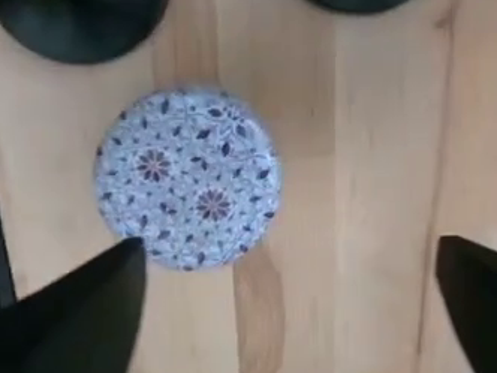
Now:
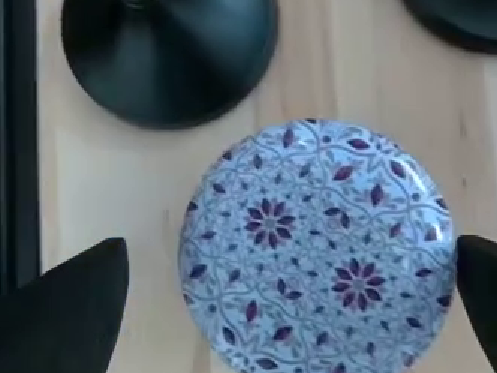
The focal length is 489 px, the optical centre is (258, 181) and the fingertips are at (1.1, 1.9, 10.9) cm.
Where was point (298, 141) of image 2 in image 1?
[172, 109]
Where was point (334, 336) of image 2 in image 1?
[197, 236]
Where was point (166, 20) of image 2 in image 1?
out of view
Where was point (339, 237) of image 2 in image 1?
[200, 176]
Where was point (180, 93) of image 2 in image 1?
[88, 40]
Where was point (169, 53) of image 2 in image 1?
[77, 8]
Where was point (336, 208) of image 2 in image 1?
[198, 157]
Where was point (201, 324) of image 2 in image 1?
[111, 229]
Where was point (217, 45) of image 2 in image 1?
[116, 0]
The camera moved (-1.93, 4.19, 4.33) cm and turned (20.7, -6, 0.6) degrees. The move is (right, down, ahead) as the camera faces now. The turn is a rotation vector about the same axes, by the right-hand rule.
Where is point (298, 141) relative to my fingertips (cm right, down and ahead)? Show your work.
Match in image 1: (172, 109)
Lens distortion: small
With the camera's turn undone = (172, 109) rotated by (-20.7, 6, -0.6) degrees = (224, 288)
Parallax in y = 288 - 141 = 147 px
Pixels from centre = 288 - 181 = 107 px
Depth = (focal length × move down - pixels from centre × move ahead) / parallax = (489 × 4.19 - 107 × 4.33) / 147 = (2048.91 - 463.31) / 147 = 1585.6 / 147 = 10.8 cm
Right of the camera = (x - centre x) × depth / focal length = (298 - 258) × 10.8 / 489 = 0.9 cm
Down from the camera = (y - centre y) × depth / focal length = (141 - 181) × 10.8 / 489 = -0.9 cm
From the fingertips = (right, down, depth) - fingertips = (0.9, -0.9, 10.8) - (1.1, 1.9, 10.9) = (-0.2, -2.8, -0.1) cm
Would the fingertips close on that exact spot? no
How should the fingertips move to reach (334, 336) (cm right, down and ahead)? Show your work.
Match in image 1: (197, 236)
Lens distortion: small
With the camera's turn undone = (197, 236) rotated by (-20.7, 6, -0.6) degrees = (247, 431)
Parallax in y = 431 - 336 = 95 px
Pixels from centre = 431 - 181 = 250 px
Depth = (focal length × move down - pixels from centre × move ahead) / parallax = (489 × 4.19 - 250 × 4.33) / 95 = (2048.91 - 1082.5) / 95 = 966.41 / 95 = 10.2 cm
Right of the camera = (x - centre x) × depth / focal length = (334 - 258) × 10.2 / 489 = 1.6 cm
Down from the camera = (y - centre y) × depth / focal length = (336 - 181) × 10.2 / 489 = 3.2 cm
From the fingertips = (right, down, depth) - fingertips = (1.6, 3.2, 10.2) - (1.1, 1.9, 10.9) = (0.5, 1.3, -0.7) cm
Would the fingertips close on that exact spot? maybe
